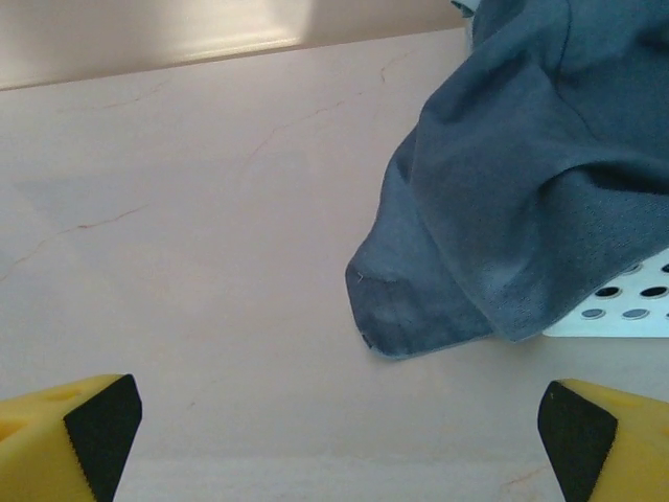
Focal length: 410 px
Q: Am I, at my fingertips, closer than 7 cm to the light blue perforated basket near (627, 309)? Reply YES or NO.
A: NO
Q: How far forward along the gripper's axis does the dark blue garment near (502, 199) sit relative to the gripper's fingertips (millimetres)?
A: around 57 mm
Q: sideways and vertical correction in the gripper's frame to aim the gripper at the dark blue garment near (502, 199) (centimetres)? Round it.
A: 5 cm right / 3 cm up
